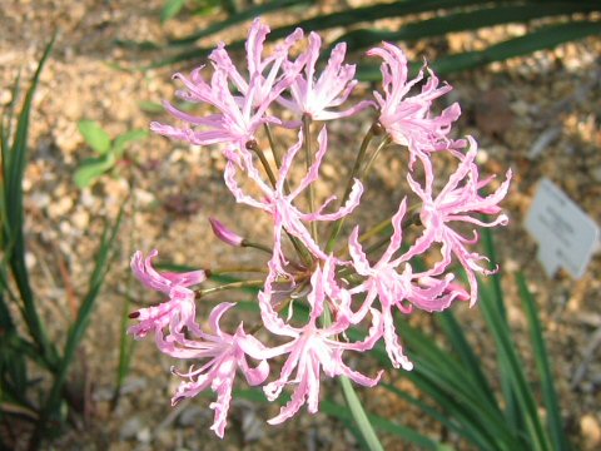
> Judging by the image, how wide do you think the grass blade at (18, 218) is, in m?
0.009 m
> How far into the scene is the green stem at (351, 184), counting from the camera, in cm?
56.2 cm
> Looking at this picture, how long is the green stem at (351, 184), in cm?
5.5 cm
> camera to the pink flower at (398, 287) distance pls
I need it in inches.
20.6 in
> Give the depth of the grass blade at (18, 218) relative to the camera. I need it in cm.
73.9 cm
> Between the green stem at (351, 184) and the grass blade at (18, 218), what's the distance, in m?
0.246 m
